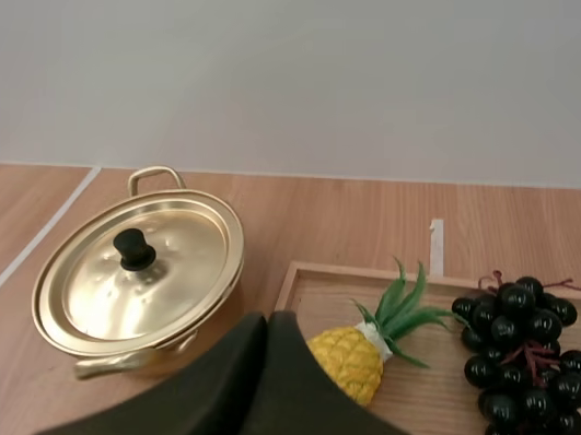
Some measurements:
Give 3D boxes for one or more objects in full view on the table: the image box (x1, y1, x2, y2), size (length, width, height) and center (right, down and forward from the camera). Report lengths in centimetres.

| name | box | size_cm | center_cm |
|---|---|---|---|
| gold metal pot | [33, 166, 244, 379] | [16.4, 16.3, 10.1] | [-11.5, 5.4, 36.5] |

